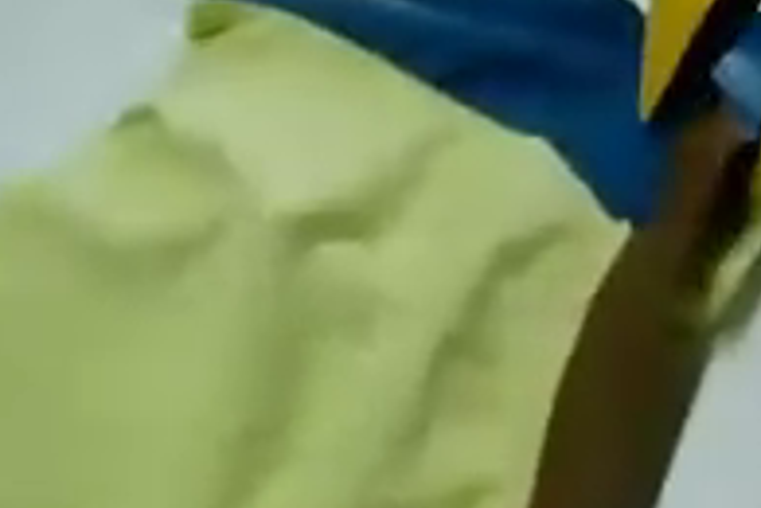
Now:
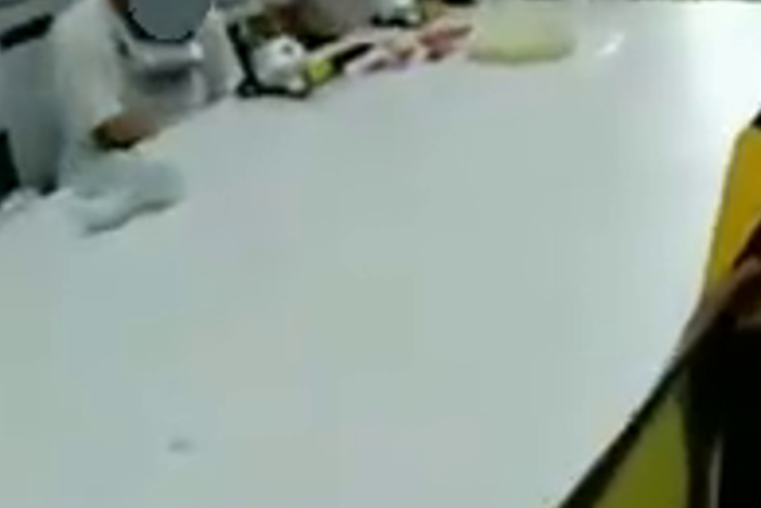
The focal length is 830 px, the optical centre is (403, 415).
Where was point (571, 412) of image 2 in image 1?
out of view
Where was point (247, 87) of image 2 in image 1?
out of view
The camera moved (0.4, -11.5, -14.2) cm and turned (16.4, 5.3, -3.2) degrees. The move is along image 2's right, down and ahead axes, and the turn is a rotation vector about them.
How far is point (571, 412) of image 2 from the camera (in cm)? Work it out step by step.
In image 1: out of view, so can't triangulate
Depth ≈ 51.2 cm
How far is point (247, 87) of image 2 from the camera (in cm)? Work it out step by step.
In image 1: out of view, so can't triangulate
Depth ≈ 131.2 cm
